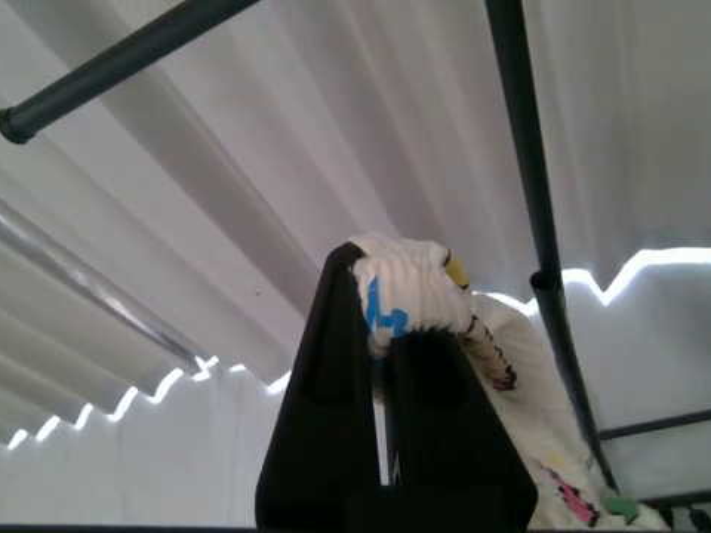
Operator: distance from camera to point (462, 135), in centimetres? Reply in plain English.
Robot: Along the camera's viewing axis, point (462, 135) is 100.4 cm out.
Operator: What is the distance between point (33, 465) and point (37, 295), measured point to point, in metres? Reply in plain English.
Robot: The Euclidean distance from point (33, 465) to point (37, 295) measures 0.771 m.
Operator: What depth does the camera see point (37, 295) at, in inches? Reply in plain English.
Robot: From where the picture was taken, point (37, 295) is about 49.3 in away.
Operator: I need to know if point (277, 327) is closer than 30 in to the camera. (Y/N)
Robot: N.
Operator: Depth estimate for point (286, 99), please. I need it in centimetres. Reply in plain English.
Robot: The z-distance from the camera to point (286, 99) is 92.3 cm.
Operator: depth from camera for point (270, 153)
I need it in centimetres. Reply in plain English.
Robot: Looking through the camera, point (270, 153) is about 101.1 cm away.
